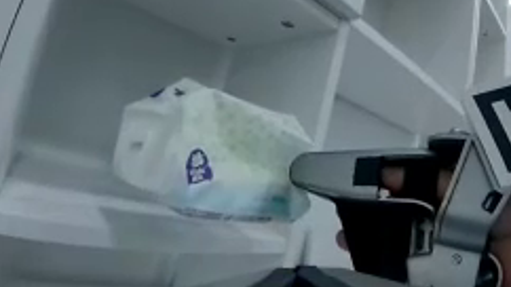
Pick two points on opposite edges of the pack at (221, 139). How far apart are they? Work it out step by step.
Actual size ~ 8.2 cm
Edges: (193, 215), (237, 98)
Apparent size = sqrt((237 - 193)**2 + (215 - 98)**2) = 125 px
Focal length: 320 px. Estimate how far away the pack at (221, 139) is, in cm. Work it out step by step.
Distance = focal length * actual size / apparent size = 320 * 8.2 / 125 = 21.0 cm
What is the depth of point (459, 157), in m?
0.172
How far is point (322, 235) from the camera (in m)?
0.683
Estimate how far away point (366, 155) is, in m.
0.201
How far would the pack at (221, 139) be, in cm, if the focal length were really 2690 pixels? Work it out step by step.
Distance = focal length * actual size / apparent size = 2690 * 8.2 / 125 = 176.5 cm
